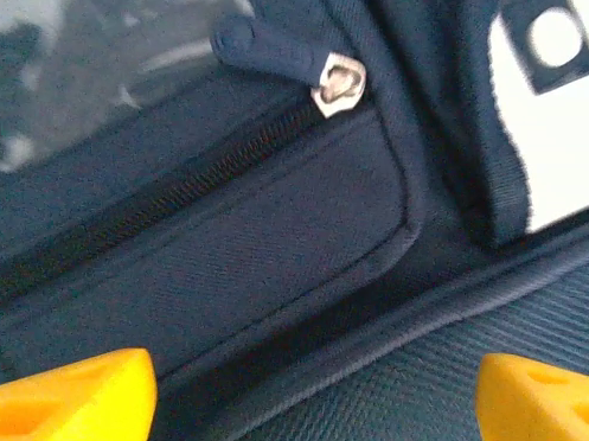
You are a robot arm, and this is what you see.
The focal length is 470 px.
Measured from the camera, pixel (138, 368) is 88 mm away.
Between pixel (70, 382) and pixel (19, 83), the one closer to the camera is pixel (70, 382).
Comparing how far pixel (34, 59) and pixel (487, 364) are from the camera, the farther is pixel (34, 59).
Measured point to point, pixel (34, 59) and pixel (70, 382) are 145 mm apart.
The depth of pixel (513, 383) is 77 mm.
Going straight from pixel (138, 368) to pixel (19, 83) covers 138 mm.
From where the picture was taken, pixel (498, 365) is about 84 mm away.
